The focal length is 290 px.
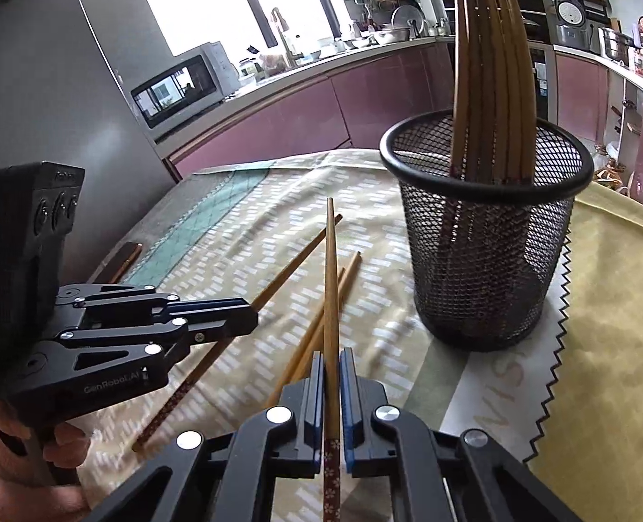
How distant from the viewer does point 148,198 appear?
57.2 centimetres

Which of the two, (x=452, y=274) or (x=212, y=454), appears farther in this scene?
(x=452, y=274)

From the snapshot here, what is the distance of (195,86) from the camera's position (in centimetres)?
79.6

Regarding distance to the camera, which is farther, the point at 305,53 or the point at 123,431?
the point at 305,53

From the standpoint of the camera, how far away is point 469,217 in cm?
8.2

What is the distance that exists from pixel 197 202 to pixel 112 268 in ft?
0.55

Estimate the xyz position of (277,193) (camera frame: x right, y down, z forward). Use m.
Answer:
(-0.051, -0.079, 0.326)

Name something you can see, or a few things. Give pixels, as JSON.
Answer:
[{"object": "yellow cloth", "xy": [631, 317]}]

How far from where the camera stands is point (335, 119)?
1089 millimetres

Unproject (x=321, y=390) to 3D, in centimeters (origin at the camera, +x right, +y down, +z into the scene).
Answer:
(0.0, 4.4, 9.1)

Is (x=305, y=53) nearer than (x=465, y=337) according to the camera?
No

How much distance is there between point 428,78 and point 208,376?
217.1 cm

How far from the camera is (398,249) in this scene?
19.8 cm

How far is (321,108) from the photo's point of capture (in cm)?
101.8

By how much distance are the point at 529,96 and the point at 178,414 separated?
10.69 inches

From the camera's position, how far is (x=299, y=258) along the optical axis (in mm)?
215

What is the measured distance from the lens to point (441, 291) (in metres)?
0.12

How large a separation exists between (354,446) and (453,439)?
29mm
